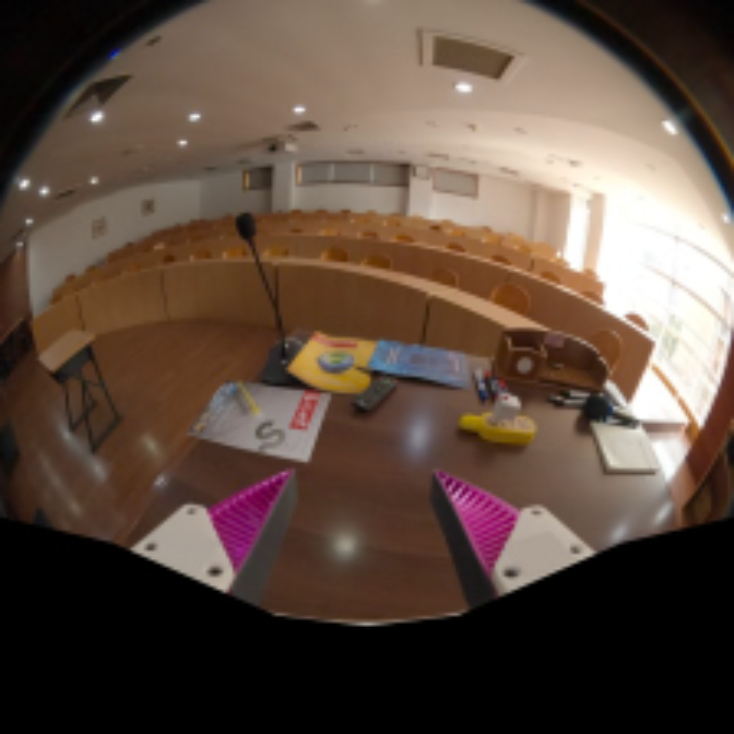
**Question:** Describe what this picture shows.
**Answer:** A two-fingered gripper is held over a brown desk with magazines, a remote control, a microphone and other small items, facing rows of empty seats in a bright lecture hall.

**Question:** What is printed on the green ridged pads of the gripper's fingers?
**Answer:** The ridged pads on the gripper's fingers are magenta, not green, and no print is visible on them.

**Question:** I'd like to know the distance between the point at (489, 175) and the wooden table @ (362, 460). (in feet) Just the number.
**Answer:** 23.3

**Question:** What is the Euclidean distance between the point at (430, 286) and the point at (522, 460) (feet)? Just the number.
**Answer:** 6.1

**Question:** Check which of the wooden table @ (362, 460) and the point at (489, 175) is farther from the camera.
**Answer:** point at (489, 175)

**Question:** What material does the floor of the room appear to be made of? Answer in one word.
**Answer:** Wood

**Question:** which of the point at (214, 267) and the point at (430, 286) does the camera see from farther away
**Answer:** point at (214, 267)

